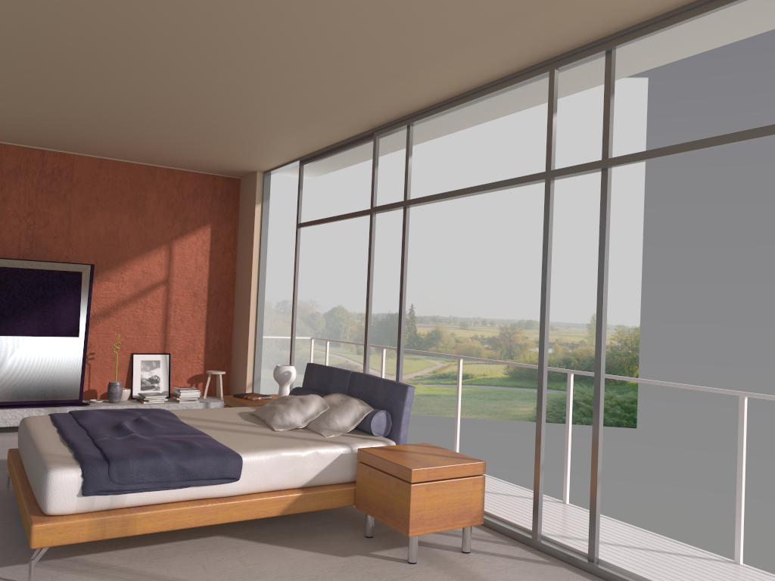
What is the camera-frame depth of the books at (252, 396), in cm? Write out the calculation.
Opposite edges: (233, 396), (272, 396)
Real span across the line of sight ≈ 37.8 cm
Span in the image = 272 − 233 = 39 px
Focal length ≈ 670 px
Distance = focal length × real span ÷ span in the image = 670 × 37.8 ÷ 39 = 649.4 cm
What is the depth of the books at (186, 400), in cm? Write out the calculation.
Opposite edges: (175, 400), (199, 400)
Real span across the line of sight ≈ 29.2 cm
Span in the image = 199 − 175 = 24 px
Distance = focal length × real span ÷ span in the image = 670 × 29.2 ÷ 24 = 815.2 cm
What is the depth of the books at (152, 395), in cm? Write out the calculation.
Opposite edges: (137, 395), (167, 395)
Real span across the line of sight ≈ 35.9 cm
Span in the image = 167 − 137 = 30 px
Distance = focal length × real span ÷ span in the image = 670 × 35.9 ÷ 30 = 801.8 cm
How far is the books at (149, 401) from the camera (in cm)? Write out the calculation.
Opposite edges: (137, 401), (165, 400)
Real span across the line of sight ≈ 33.2 cm
Span in the image = √((165 − 137)² + (401 − 400)²) = 28 px
Distance = focal length × real span ÷ span in the image = 670 × 33.2 ÷ 28 = 794.4 cm
